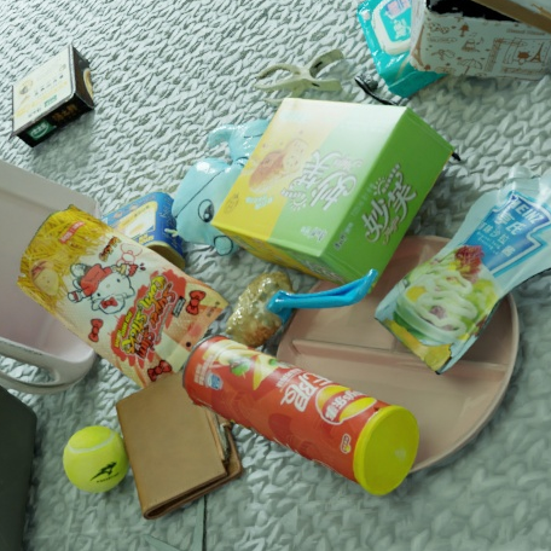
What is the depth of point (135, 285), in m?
1.121
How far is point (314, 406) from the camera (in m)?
0.902
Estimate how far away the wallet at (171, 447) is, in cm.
106.4
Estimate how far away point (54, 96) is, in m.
1.484
